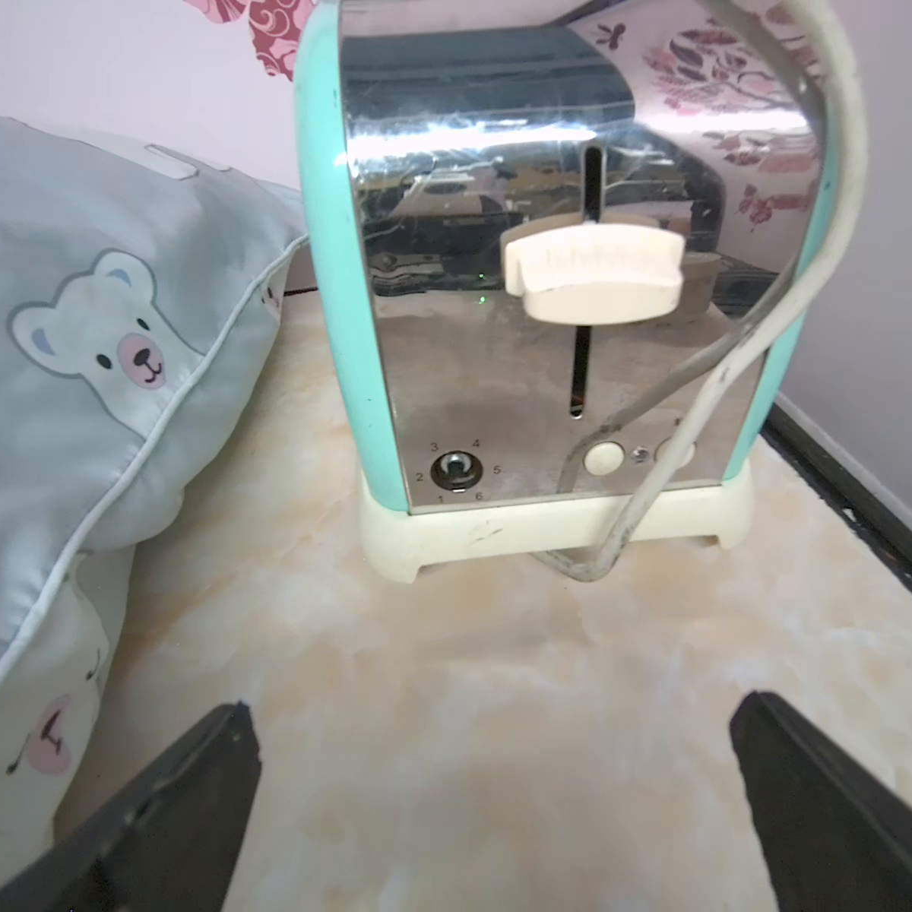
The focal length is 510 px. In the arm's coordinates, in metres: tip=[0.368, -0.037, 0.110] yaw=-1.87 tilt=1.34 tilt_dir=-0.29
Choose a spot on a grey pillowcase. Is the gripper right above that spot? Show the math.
Grey pillowcase: pixel (36, 286)
Where the gripper would land: (515, 881)
Gap right in the image ≈ -0.169 m
Gap up in the image ≈ 0.133 m
Image right, in the arm's axes = (cos(yaw), sin(yaw)) = (cos(-1.87), sin(-1.87)) = (-0.295, -0.956)
Image up, in the arm's axes = (-sin(yaw), cos(yaw)) = (0.956, -0.295)
Move = gap right · image right + gap up · image up = -0.169 · (-0.295, -0.956) + 0.133 · (0.956, -0.295) = (0.177, 0.122) m
New position = tip + move = (0.368, -0.037) + (0.177, 0.122) = (0.545, 0.085) m
Length of the move = √(0.177² + 0.122²) = 0.215 m
Lined up (within 0.02 m)? 0.215 ≥ 0.02, so no
